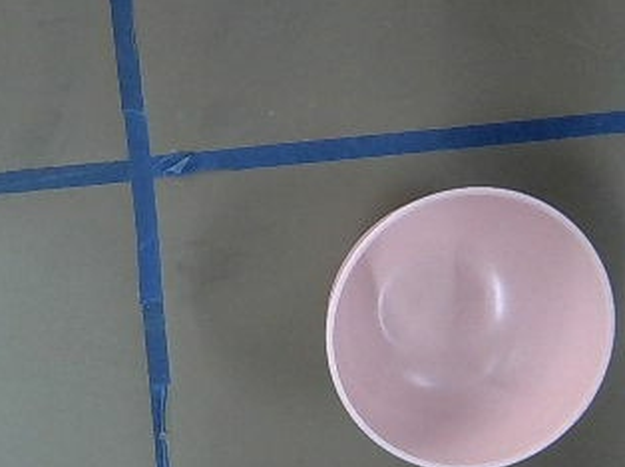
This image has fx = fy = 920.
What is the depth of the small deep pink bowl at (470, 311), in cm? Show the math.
True span ≈ 12.4 cm
Opposite edges: (327, 329), (614, 329)
Apparent span = 614 - 327 = 287 px
Depth = focal length · true span / apparent span = 920 · 12.4 / 287 = 39.7 cm
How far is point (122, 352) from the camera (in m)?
0.427
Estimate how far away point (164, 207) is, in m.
0.417
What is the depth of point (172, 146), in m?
0.413
